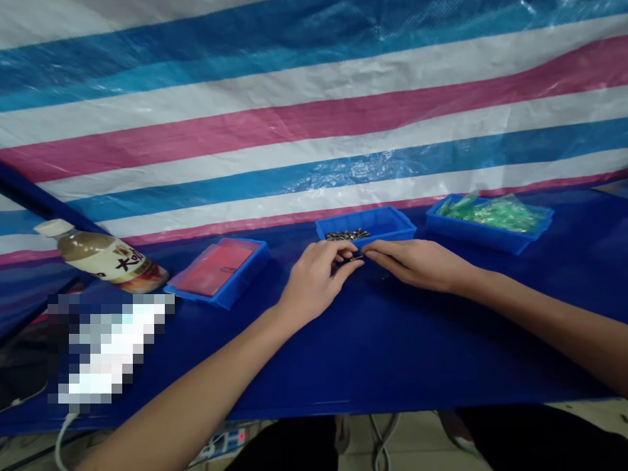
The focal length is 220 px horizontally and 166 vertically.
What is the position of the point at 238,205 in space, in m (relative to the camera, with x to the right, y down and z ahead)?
(-0.170, -0.089, 0.516)

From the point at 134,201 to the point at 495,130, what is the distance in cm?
73.0

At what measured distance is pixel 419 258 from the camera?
0.801 ft

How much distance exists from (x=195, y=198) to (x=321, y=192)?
0.276 meters

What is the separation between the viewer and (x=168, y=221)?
52.6 cm

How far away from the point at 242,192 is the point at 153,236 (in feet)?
0.849

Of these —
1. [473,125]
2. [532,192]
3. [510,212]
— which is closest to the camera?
[510,212]

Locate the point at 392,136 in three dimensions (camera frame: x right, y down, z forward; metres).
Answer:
(0.151, -0.248, 0.425)

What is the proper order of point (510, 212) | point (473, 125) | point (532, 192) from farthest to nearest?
point (532, 192), point (473, 125), point (510, 212)

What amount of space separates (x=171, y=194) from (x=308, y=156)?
310 mm

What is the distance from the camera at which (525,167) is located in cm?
41.7

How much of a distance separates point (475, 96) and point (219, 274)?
0.543 meters

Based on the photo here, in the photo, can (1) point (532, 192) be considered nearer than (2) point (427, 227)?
No

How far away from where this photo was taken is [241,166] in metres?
0.466

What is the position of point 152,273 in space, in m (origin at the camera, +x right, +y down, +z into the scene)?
(-0.278, 0.087, 0.396)

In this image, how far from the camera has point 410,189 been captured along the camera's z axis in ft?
1.539

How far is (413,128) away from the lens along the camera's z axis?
411mm

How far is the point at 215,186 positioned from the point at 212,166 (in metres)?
0.055

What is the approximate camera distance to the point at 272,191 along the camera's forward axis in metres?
0.505

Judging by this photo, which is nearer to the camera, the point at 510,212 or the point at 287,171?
the point at 510,212

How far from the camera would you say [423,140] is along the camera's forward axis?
0.424 meters

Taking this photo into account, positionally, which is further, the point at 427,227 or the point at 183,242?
the point at 183,242

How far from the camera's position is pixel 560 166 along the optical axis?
409mm
